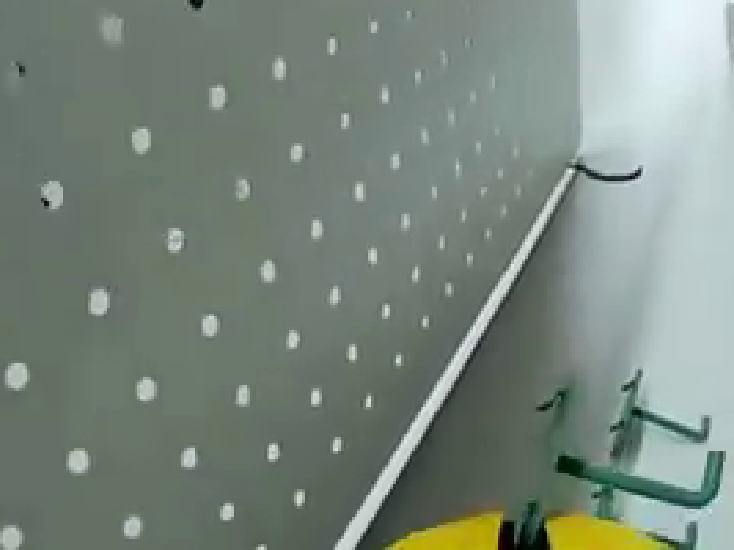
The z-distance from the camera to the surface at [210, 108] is 139 mm.
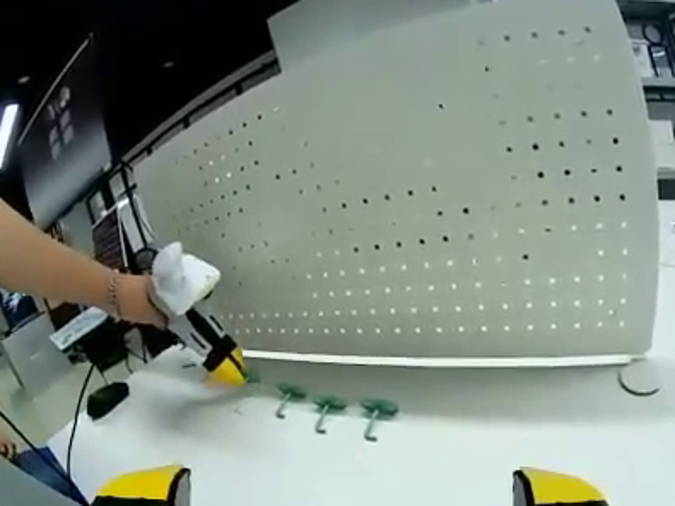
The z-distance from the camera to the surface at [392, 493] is 243 mm.
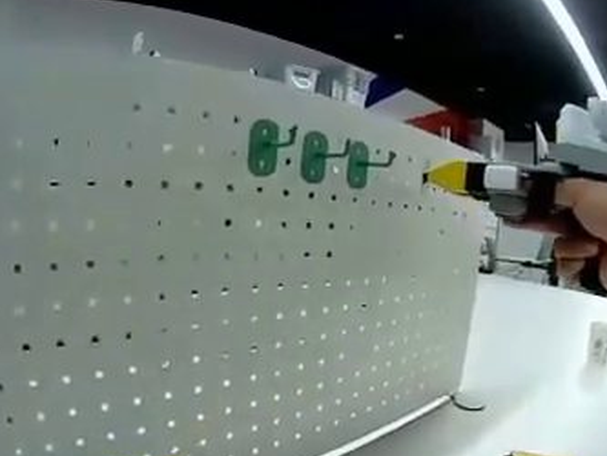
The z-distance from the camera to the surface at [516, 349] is 749 mm.
